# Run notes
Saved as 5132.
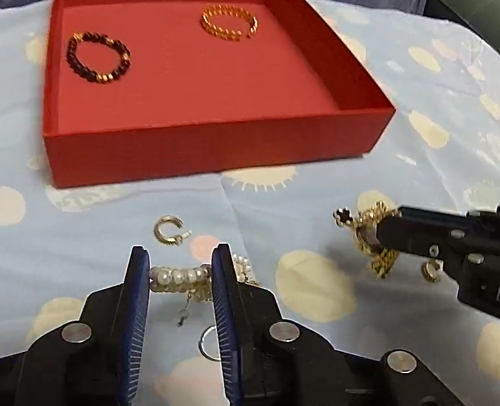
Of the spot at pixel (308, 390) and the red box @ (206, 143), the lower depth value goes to the spot at pixel (308, 390).
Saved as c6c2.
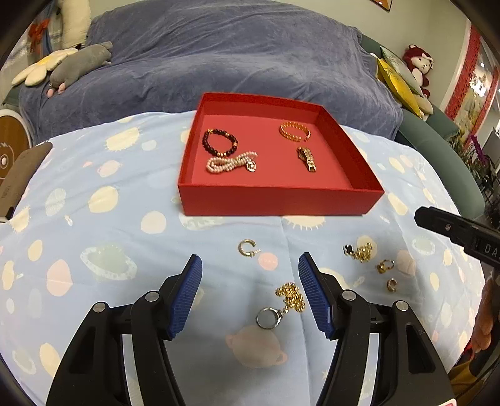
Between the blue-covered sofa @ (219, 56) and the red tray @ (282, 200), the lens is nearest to the red tray.
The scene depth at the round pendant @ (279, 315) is 155mm.
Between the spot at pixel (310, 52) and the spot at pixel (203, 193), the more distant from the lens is the spot at pixel (310, 52).
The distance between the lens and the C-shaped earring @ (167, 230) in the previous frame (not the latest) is 224mm.
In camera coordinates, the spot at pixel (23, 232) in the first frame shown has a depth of 194mm.
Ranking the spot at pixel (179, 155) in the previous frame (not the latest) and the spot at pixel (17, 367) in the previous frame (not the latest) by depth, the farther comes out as the spot at pixel (179, 155) in the previous frame (not the latest).
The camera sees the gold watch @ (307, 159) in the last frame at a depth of 279mm.
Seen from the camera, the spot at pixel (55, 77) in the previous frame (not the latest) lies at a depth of 241mm.
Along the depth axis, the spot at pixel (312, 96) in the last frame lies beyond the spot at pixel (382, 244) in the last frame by 508mm.
